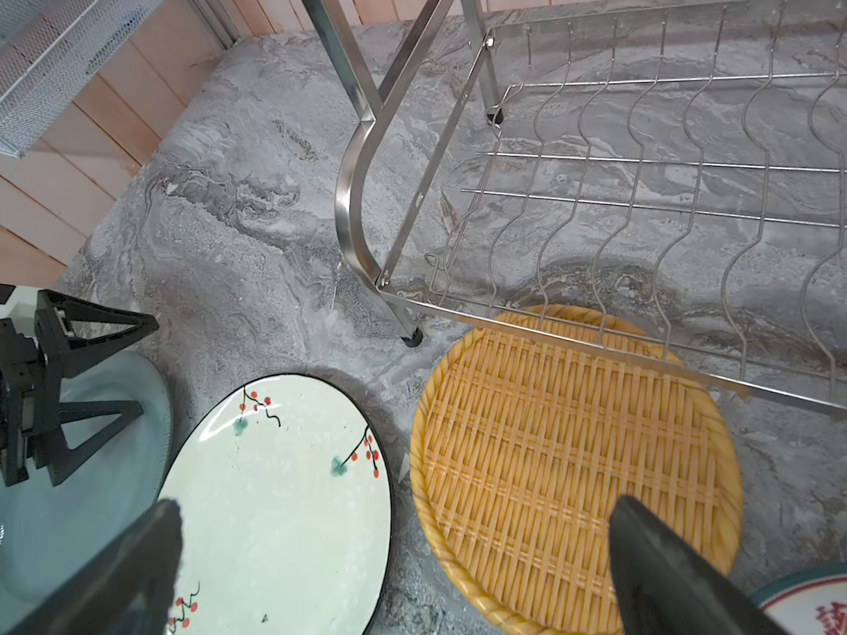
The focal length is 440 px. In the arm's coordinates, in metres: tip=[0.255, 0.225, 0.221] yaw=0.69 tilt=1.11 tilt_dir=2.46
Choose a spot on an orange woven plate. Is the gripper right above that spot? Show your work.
Orange woven plate: at (548, 430)
Going straight down, the gripper lands at: (517, 567)
Offset right in the picture ≈ 0.029 m
Offset up in the picture ≈ 0.068 m
Picture right, in the arm's axes = (cos(yaw), sin(yaw)) = (cos(0.69), sin(0.69)) = (0.771, 0.637)
Picture up, in the arm's axes = (-sin(yaw), cos(yaw)) = (-0.637, 0.771)
Move = offset right × picture right + offset up × picture up = 0.029 × (0.771, 0.637) + 0.068 × (-0.637, 0.771) = (-0.021, 0.071) m
New position = tip + move = (0.255, 0.225) + (-0.021, 0.071) = (0.234, 0.296) m
Distance to move = √((-0.021)² + 0.071²) = 0.074 m
Lined up (within 0.02 m)? 0.074 ≥ 0.02, so no
